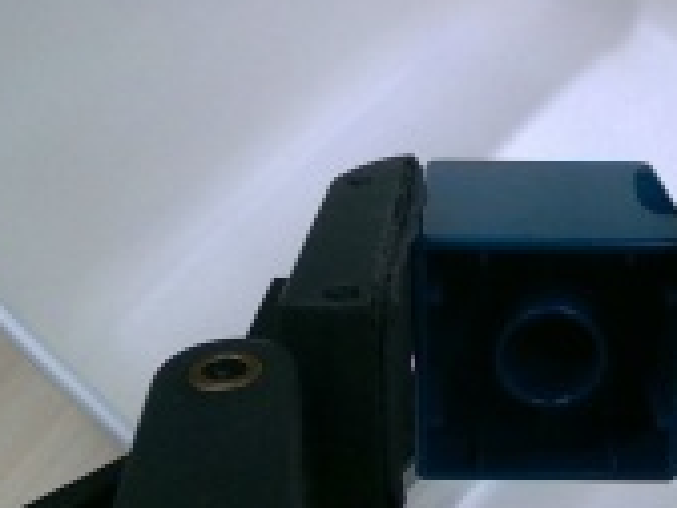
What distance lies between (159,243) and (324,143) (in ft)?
0.214

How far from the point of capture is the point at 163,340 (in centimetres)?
27.6

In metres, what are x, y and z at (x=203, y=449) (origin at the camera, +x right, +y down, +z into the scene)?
(-0.009, 0.014, 0.065)

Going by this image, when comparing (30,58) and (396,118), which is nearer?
(30,58)

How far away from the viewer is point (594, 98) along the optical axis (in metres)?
0.312

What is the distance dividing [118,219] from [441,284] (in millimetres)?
185

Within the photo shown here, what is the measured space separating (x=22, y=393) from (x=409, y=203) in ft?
0.700

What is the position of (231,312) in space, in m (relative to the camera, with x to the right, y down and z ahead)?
(-0.031, 0.017, 0.279)

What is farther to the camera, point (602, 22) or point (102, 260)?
point (602, 22)

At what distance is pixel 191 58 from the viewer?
25.0 cm

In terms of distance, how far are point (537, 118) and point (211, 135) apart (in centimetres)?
11.6

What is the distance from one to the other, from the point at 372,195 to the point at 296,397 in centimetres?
3.2

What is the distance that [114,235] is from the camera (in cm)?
26.7

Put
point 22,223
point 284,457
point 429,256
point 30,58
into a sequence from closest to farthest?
point 284,457 → point 429,256 → point 30,58 → point 22,223

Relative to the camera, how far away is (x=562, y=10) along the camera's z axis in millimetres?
331

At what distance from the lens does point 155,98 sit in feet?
0.816

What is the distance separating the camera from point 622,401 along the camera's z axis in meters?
0.096

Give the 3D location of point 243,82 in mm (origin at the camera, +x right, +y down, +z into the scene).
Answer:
(-28, -53, 272)

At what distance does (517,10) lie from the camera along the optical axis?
0.332m

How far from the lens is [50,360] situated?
0.383 feet

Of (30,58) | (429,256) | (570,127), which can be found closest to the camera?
(429,256)

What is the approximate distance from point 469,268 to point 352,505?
2.7 cm
